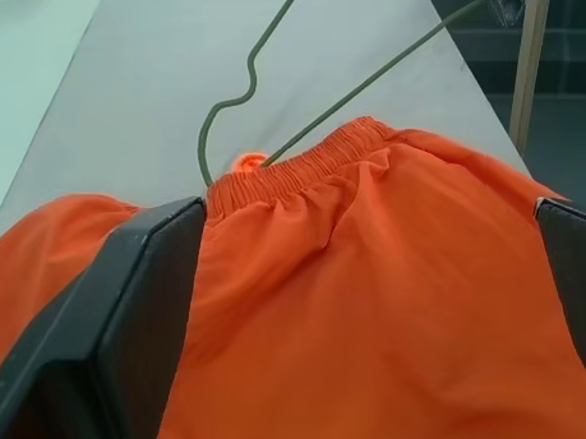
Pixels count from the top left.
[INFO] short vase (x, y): short vase not visible
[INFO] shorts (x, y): <360, 305>
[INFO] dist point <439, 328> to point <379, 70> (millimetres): 261
